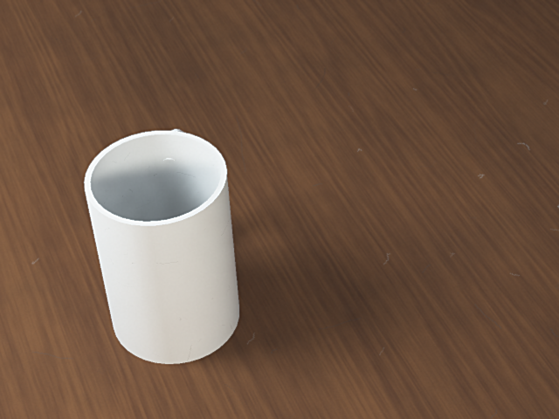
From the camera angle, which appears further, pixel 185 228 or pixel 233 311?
pixel 233 311

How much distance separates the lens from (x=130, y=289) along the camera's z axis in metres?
0.636

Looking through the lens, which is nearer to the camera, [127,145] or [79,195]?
[127,145]

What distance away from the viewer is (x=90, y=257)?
738mm

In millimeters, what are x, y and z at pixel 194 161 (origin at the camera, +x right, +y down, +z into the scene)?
(-48, -27, 657)

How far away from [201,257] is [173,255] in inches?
0.69

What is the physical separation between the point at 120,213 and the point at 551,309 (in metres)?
0.259

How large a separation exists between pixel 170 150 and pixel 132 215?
0.164 feet

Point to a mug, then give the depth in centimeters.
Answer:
[169, 259], 61.5 centimeters

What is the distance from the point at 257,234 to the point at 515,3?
12.60 inches

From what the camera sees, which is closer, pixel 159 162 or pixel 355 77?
pixel 159 162

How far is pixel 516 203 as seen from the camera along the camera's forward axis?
0.759 meters

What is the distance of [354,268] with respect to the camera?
0.722 m

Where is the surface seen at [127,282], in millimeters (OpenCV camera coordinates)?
(-82, 39, 633)

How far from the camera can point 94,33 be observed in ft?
3.006

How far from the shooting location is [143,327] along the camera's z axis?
0.655 metres

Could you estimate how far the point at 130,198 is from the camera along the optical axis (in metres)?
0.673

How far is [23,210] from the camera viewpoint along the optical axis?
772 mm
